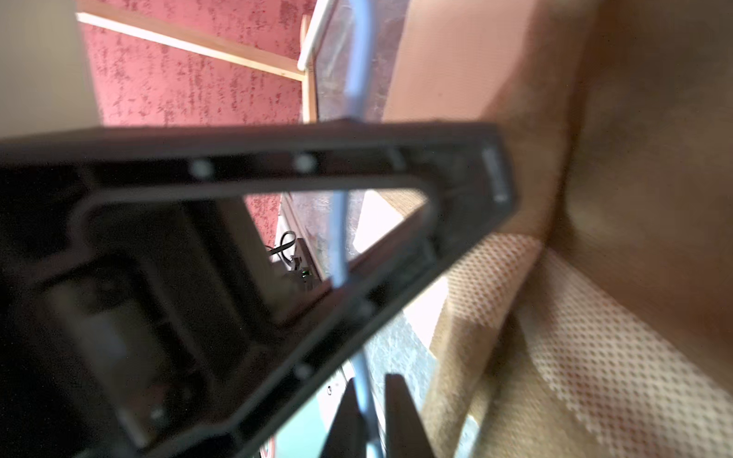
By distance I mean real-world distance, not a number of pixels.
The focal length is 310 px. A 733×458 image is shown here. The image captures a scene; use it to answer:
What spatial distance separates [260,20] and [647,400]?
2.183ft

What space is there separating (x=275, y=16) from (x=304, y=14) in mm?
62

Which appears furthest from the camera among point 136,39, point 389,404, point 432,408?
point 136,39

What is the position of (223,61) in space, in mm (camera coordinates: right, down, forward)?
(-258, -283, 559)

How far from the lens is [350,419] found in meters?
0.077

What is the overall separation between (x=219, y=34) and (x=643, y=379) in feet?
2.178

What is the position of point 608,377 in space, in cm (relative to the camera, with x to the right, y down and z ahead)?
(7.2, 4.1, 9.3)

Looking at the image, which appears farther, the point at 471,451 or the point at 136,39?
the point at 136,39

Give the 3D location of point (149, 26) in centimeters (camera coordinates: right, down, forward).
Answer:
(-28.7, -25.1, 41.0)

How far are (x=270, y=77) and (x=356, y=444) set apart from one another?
63.9cm

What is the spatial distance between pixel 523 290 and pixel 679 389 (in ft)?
0.158

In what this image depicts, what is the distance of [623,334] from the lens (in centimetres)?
9.1

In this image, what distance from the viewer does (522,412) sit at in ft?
0.366

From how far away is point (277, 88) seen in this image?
608 millimetres

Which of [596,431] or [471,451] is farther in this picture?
[471,451]

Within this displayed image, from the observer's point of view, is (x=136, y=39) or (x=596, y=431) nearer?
(x=596, y=431)

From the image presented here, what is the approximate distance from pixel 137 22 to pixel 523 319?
54.2 cm

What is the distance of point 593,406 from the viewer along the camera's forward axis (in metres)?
0.094

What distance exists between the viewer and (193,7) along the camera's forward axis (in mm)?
511

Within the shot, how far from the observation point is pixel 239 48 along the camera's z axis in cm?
45.9

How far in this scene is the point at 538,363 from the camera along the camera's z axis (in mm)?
110

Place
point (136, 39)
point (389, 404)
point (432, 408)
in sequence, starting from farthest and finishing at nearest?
point (136, 39), point (432, 408), point (389, 404)

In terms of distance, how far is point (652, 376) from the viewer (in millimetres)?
84
